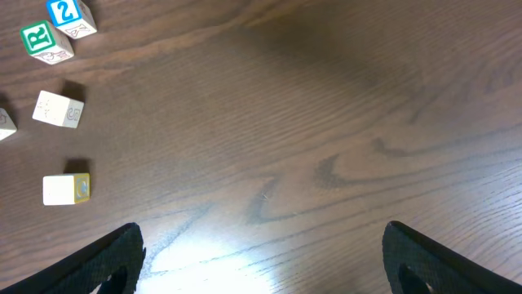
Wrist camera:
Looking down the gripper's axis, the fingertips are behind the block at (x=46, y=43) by 22 centimeters.
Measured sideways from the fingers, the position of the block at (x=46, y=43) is 22 centimeters left.
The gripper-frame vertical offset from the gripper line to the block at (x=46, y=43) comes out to 5 centimeters up.
